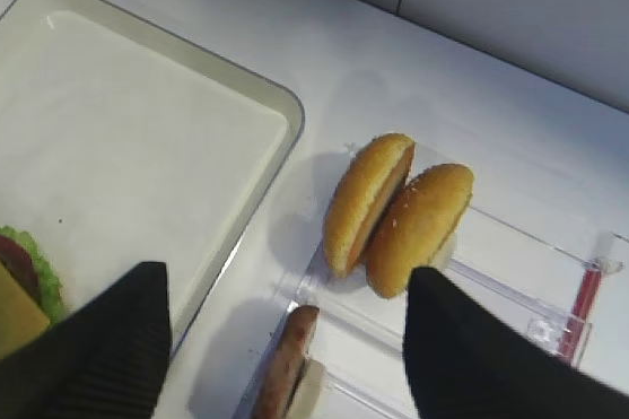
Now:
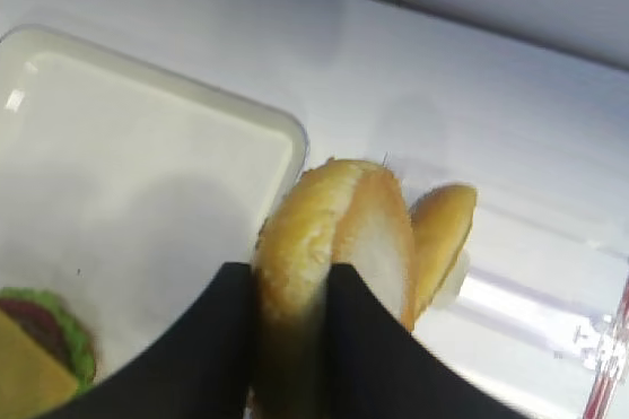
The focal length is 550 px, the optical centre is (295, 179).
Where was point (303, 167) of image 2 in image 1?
[293, 148]
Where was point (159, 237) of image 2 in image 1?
[147, 193]
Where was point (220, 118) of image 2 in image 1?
[221, 93]
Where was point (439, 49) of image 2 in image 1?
[429, 61]
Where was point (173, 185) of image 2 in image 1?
[167, 148]
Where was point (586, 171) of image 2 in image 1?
[550, 180]
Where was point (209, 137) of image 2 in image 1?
[208, 109]
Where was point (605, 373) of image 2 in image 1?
hidden
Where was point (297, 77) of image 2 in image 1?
[298, 67]
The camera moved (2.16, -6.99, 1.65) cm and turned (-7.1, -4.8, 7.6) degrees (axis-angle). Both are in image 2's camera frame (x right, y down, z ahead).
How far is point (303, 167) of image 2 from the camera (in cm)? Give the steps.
Same point in image 1: (293, 148)
Lens distortion: small
Corrected for the turn = (293, 148) rotated by (7.1, 4.8, -7.6) degrees = (331, 76)
Parallax in y = 76 - 167 = -91 px
Pixels from centre = 76 - 179 = -103 px
Depth = (focal length * move down - pixels from centre * move ahead) / parallax = (550 * (-6.99) - (-103) * 1.65) / (-91) = (-3844.5 - (-169.95)) / (-91) = -3674.55 / (-91) = 40.4 cm
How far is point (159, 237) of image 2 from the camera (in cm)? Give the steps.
Same point in image 1: (147, 193)
Lens distortion: small
Corrected for the turn = (147, 193) rotated by (7.1, 4.8, -7.6) degrees = (194, 141)
Parallax in y = 141 - 237 = -96 px
Pixels from centre = 141 - 179 = -38 px
Depth = (focal length * move down - pixels from centre * move ahead) / parallax = (550 * (-6.99) - (-38) * 1.65) / (-96) = (-3844.5 - (-62.7)) / (-96) = -3781.8 / (-96) = 39.4 cm
